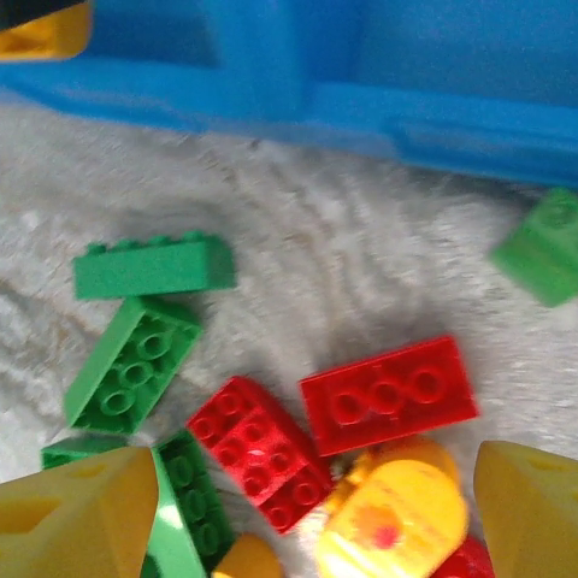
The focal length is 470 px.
Q: Is the small green brick at [567, 246] situated to the left of the gripper? Reply YES or NO.
A: NO
Q: Give the sideways direction in the photo in which the blue bin at [570, 93] must be moved to align with the gripper.
A: left
Q: In the image, is the blue bin at [570, 93] down or up with respect to the small green brick at [567, 246]?
A: up
